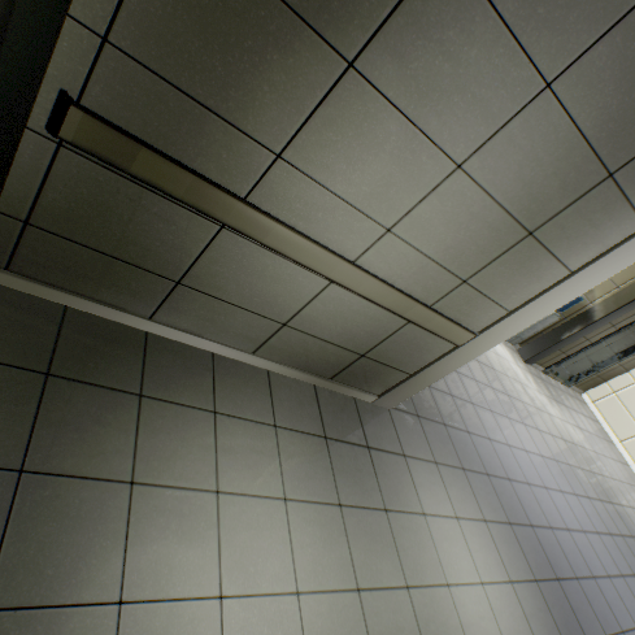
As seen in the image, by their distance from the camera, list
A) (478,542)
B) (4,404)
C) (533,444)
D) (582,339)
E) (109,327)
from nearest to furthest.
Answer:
(4,404)
(109,327)
(478,542)
(533,444)
(582,339)

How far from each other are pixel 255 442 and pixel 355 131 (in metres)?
1.98

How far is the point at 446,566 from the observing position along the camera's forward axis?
338cm

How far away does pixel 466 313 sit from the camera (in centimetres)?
323

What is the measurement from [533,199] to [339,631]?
106 inches

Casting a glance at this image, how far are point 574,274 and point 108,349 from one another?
124 inches

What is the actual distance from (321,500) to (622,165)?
8.89ft

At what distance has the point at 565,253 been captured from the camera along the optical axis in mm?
2915

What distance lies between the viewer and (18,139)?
161 centimetres

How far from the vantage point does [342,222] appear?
2.32 meters

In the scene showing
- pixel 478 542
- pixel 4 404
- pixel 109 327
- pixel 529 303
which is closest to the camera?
pixel 4 404

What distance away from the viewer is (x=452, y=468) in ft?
14.3

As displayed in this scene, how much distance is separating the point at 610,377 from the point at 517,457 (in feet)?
21.1

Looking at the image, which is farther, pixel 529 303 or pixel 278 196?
pixel 529 303

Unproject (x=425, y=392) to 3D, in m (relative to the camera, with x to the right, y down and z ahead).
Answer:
(1.23, 0.86, 4.96)

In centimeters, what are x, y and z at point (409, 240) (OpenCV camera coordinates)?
(54, -46, 253)

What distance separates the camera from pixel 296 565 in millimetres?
2448

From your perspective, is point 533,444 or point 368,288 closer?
point 368,288

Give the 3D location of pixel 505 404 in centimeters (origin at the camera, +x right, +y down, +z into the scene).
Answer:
(284, 132, 663)

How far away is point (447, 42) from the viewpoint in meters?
1.72

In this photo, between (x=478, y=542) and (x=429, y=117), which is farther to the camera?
(x=478, y=542)

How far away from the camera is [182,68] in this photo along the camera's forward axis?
1.57 metres

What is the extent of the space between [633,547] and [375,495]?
5775 mm
